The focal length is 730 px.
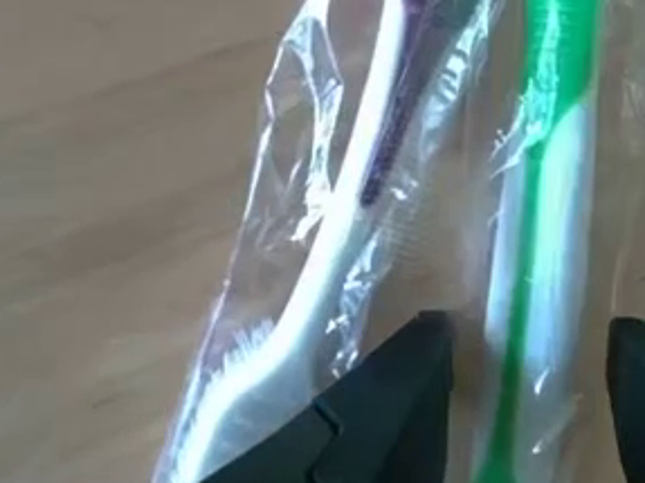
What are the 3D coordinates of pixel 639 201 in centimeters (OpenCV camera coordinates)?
(4.7, -0.6, 10.2)

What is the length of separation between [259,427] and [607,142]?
0.062m

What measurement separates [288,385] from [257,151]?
0.030m

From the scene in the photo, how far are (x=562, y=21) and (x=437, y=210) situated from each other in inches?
1.17

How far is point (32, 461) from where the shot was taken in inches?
3.99

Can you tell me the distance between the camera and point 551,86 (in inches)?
3.62

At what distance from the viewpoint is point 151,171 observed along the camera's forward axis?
0.096 metres

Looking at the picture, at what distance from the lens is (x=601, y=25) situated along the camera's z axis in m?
0.092

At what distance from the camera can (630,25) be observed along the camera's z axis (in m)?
0.097

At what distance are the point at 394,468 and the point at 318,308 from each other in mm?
29

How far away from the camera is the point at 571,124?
0.092 meters

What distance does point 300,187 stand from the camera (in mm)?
95

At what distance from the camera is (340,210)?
0.094 m

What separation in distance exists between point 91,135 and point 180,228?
0.015 metres

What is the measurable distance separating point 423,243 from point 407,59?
24 millimetres

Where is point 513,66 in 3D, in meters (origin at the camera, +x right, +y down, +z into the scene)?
(0.026, -0.024, 0.095)

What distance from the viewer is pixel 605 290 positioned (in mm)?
104

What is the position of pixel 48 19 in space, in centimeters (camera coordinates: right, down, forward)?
(-3.1, -2.6, 9.1)
